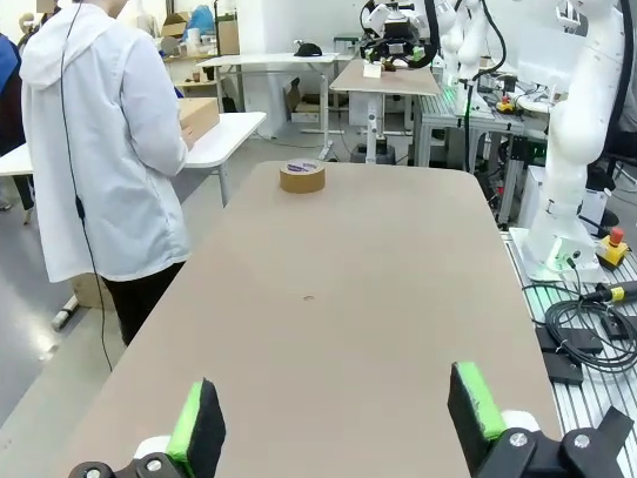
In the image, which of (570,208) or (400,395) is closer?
(400,395)

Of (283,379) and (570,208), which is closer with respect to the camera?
(283,379)

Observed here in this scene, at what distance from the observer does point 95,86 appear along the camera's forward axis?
0.744m

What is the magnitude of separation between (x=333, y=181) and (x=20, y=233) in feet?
8.693

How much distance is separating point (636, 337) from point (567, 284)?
221 millimetres

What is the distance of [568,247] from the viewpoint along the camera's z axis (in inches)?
35.31

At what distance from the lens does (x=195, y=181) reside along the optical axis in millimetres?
3282

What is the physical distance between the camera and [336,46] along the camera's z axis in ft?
12.754

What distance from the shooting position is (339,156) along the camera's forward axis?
3610mm

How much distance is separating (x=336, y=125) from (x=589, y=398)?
13.213 feet

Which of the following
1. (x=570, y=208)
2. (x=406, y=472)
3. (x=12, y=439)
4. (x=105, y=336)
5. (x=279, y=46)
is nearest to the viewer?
(x=406, y=472)

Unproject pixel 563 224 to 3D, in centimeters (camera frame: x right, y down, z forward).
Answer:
(57.4, -4.2, 88.4)

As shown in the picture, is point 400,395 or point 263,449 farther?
point 400,395

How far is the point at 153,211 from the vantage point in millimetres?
930

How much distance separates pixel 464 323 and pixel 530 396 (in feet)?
0.522

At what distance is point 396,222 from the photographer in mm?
870

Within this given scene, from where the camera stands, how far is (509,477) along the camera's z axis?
3.05 inches

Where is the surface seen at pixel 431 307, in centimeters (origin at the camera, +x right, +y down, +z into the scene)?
(17.8, 10.5, 64.3)

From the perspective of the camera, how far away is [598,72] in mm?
665

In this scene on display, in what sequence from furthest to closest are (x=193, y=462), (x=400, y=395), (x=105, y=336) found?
(x=105, y=336) > (x=400, y=395) > (x=193, y=462)

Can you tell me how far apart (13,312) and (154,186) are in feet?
5.282

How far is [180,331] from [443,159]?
261.0 cm

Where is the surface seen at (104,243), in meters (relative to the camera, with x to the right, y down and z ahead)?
(-0.497, 0.004, 0.899)
